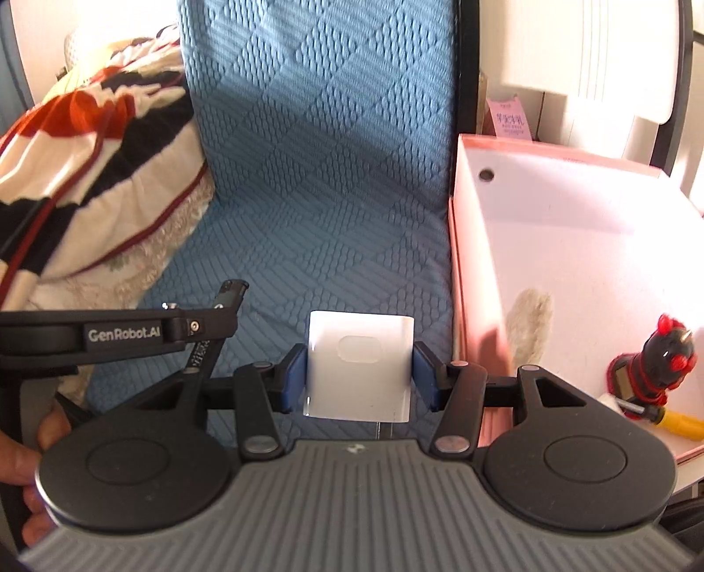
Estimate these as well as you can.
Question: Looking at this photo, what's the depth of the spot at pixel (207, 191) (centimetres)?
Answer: 45.6 cm, roughly.

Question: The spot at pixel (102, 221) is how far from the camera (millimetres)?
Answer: The camera is 277 mm from the spot at pixel (102, 221).

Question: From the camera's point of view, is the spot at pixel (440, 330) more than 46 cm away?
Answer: nope

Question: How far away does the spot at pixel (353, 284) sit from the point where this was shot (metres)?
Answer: Its depth is about 0.344 m.

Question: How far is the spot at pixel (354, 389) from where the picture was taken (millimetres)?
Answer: The depth is 124 mm.

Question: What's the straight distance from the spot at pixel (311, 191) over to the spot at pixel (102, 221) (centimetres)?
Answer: About 28.5 cm apart.

